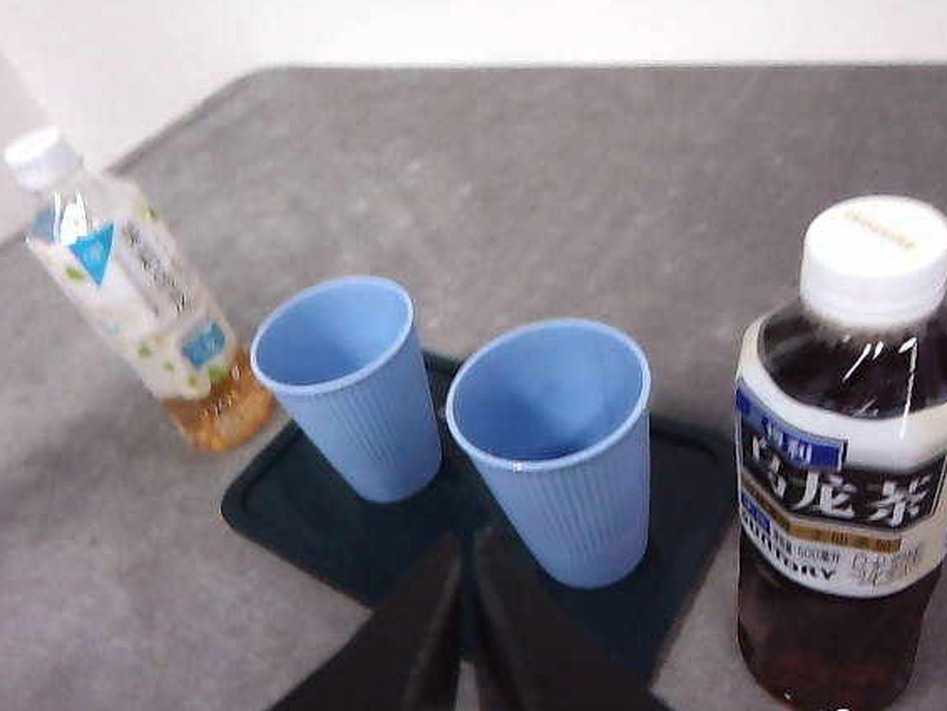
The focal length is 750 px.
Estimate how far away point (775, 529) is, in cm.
22.5
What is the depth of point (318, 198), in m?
0.693
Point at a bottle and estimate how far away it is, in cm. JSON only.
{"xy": [860, 380], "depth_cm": 18.4}
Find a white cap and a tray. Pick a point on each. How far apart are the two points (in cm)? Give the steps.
White cap: pixel (875, 250), depth ≈ 17.3 cm
Tray: pixel (288, 501), depth ≈ 43.5 cm
Offset in the image plane ≈ 21.9 cm
Depth offset = 43.5 - 17.3 = 26.2 cm
Distance = sqrt(offset in the image plane^2 + depth offset^2) = sqrt(21.9^2 + 26.2^2) = 34.1 cm
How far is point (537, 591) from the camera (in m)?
0.100
